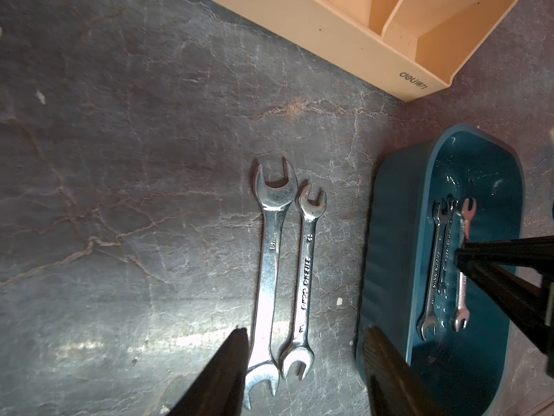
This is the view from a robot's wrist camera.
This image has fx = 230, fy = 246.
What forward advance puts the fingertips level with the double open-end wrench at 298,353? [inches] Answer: Around 2.3 in forward.
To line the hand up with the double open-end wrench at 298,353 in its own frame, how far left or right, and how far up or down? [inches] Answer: Go 0.3 in left and 4.0 in down.
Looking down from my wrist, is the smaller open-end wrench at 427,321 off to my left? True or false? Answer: False.
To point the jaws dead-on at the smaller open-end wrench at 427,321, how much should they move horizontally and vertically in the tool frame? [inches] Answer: Go 5.5 in right and 5.7 in down.
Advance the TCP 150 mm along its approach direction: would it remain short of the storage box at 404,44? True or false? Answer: True.
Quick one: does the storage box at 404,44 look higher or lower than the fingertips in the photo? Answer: The storage box at 404,44 is higher in the photo.
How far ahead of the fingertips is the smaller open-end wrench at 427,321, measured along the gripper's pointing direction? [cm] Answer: 12.3 cm or so.
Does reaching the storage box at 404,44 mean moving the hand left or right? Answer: I'd say right.
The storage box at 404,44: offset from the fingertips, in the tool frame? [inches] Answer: You'd move 3.8 in right, 4.6 in up and 8.1 in forward.
